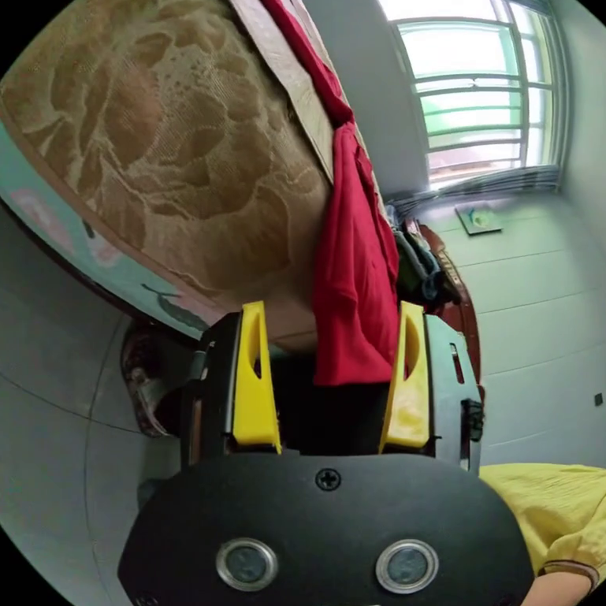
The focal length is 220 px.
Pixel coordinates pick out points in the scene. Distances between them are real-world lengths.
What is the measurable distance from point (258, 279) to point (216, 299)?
0.045 meters

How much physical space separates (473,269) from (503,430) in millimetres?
1527

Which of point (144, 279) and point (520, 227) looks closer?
point (144, 279)

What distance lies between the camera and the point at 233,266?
177 millimetres

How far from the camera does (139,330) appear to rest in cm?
43.3

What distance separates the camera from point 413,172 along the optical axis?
208.7 cm

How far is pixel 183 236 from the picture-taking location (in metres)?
0.146

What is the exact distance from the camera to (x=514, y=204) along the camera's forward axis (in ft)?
5.908

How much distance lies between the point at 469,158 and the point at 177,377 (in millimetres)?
3349

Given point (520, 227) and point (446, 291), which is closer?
point (446, 291)

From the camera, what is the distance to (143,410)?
367 millimetres

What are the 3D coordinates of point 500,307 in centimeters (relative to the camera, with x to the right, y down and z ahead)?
(176.0, 3.6, 150.6)

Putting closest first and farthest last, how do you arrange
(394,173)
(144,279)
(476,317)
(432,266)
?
(144,279)
(432,266)
(476,317)
(394,173)

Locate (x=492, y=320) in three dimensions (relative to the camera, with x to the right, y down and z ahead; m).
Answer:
(1.657, 0.148, 1.501)

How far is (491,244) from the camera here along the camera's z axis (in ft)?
5.904

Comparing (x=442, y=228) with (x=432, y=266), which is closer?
(x=432, y=266)

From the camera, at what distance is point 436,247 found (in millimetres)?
2073

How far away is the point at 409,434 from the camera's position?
5.8cm

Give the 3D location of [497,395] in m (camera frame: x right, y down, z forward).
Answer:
(1.501, 0.727, 1.221)

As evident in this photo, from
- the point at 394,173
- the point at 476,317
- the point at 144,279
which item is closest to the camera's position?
the point at 144,279

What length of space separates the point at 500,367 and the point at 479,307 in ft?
1.911

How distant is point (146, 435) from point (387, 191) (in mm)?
2859

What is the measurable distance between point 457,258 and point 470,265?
16.6 cm
